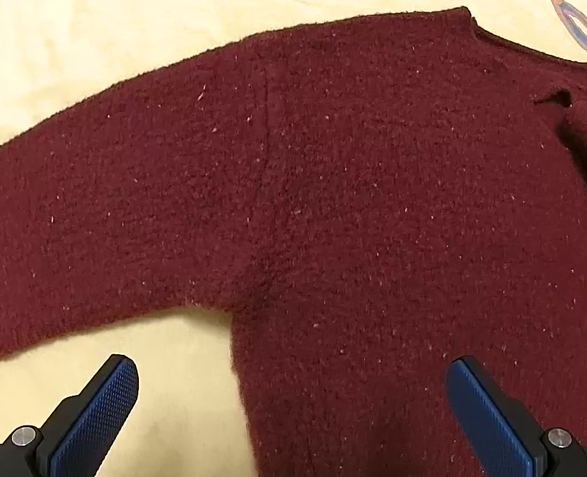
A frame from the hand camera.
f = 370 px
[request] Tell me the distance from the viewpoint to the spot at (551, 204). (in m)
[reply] Approximately 0.183 metres.
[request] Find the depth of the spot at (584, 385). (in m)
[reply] Looks like 0.150 metres.
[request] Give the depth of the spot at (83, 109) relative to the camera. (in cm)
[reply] Somewhere near 19.5 centimetres.
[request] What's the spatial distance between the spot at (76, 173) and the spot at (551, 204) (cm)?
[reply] Estimated: 28.1 centimetres.
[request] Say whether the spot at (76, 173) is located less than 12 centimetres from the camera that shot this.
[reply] No
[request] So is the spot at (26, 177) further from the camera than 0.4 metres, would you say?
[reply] No
